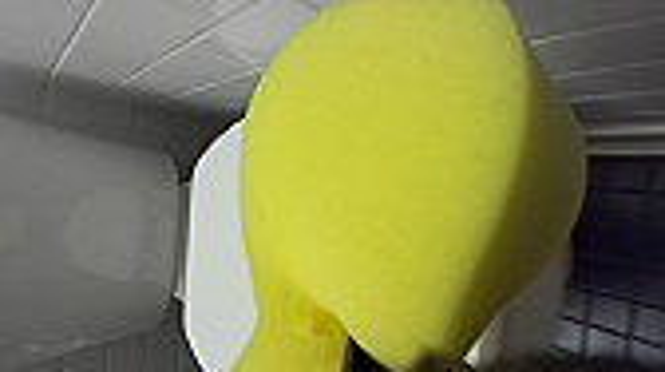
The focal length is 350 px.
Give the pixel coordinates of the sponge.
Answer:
[397,180]

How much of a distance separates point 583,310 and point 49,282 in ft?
2.543

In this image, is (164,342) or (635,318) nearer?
(635,318)

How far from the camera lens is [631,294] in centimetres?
49.2

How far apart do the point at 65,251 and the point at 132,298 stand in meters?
0.114

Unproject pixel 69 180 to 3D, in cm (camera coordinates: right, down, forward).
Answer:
(-35.6, -1.3, 48.2)

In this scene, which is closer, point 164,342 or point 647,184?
point 647,184

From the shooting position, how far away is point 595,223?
534 mm

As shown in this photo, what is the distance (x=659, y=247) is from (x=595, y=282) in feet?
0.306

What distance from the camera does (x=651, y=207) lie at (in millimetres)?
490

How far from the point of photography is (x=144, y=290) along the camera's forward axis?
1.732ft

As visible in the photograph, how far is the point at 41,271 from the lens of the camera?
0.458 meters

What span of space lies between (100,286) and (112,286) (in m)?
0.015

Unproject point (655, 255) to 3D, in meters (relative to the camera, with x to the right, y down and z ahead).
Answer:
(0.465, 0.093, 0.480)

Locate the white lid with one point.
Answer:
(207,255)

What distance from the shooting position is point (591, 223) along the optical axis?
0.539 meters

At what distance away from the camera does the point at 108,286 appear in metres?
0.503

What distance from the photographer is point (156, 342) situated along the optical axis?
76.6cm
